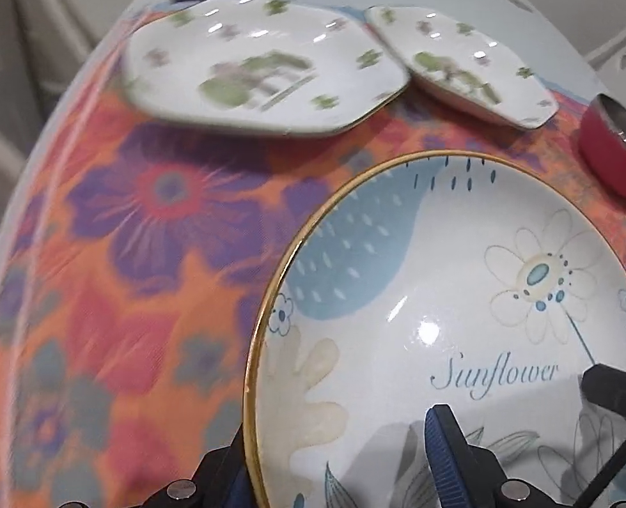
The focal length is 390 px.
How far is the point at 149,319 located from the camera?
0.162 m

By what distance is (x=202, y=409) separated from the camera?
0.481 ft

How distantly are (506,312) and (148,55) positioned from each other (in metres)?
0.269

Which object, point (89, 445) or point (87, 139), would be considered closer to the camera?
point (89, 445)

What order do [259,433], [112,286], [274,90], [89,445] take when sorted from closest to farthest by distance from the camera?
[259,433] → [89,445] → [112,286] → [274,90]

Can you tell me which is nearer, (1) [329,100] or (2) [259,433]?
(2) [259,433]

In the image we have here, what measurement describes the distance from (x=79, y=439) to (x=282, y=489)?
0.096m

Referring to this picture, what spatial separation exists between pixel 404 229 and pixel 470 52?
0.330 meters

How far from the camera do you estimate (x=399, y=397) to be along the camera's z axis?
0.124 meters

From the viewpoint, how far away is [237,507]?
7.2cm

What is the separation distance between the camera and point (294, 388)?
10.7 centimetres

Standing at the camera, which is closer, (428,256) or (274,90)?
(428,256)

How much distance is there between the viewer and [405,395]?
0.126 metres

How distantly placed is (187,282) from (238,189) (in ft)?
0.201

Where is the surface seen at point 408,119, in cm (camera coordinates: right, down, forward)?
(6.8, -10.1, 27.5)

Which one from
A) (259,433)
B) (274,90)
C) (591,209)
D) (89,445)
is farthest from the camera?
(591,209)

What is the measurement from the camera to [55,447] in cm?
12.2

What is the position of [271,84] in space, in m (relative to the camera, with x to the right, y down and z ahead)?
(-0.031, -0.121, 0.259)

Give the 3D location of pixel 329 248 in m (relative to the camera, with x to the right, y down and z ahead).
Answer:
(0.005, -0.002, 0.120)

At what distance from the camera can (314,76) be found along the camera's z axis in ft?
0.901

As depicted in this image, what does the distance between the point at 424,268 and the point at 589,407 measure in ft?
0.356

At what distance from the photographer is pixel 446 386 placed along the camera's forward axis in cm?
13.1

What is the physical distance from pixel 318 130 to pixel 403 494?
6.62 inches
